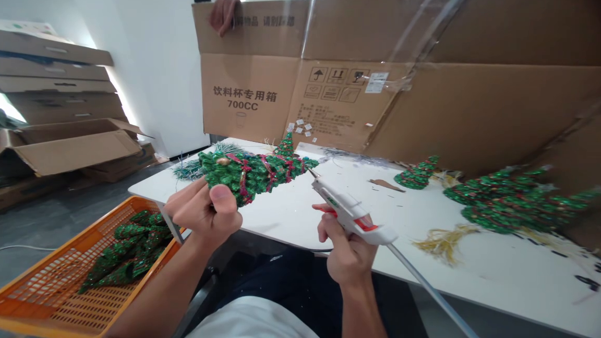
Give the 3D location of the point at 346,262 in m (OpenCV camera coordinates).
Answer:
(0.049, 0.142, 0.212)

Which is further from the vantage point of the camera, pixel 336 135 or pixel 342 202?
pixel 336 135

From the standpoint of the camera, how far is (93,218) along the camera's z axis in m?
0.828

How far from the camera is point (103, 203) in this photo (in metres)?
0.918

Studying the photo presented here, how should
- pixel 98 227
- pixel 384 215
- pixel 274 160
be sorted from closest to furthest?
1. pixel 274 160
2. pixel 384 215
3. pixel 98 227

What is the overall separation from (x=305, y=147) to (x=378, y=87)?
441 millimetres

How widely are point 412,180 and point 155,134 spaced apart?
2.093m

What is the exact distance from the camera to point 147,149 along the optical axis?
1.338 meters

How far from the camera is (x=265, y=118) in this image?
78.4 centimetres

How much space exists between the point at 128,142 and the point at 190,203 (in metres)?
1.305

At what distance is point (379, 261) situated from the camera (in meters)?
0.421

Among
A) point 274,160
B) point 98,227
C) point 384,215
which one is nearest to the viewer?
point 274,160

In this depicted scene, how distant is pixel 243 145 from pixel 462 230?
0.803m

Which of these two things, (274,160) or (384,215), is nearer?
(274,160)

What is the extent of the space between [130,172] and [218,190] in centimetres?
190.3

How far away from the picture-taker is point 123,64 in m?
0.963

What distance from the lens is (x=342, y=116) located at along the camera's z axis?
28.79 inches

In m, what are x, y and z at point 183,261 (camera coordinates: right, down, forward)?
(-0.151, 0.160, 0.193)

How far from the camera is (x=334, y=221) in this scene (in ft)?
0.779

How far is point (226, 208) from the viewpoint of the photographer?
14.0 cm

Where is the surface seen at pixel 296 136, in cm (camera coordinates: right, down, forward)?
(-2.5, -21.9, 81.7)

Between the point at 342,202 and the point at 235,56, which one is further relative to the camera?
the point at 235,56

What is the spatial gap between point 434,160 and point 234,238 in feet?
3.437
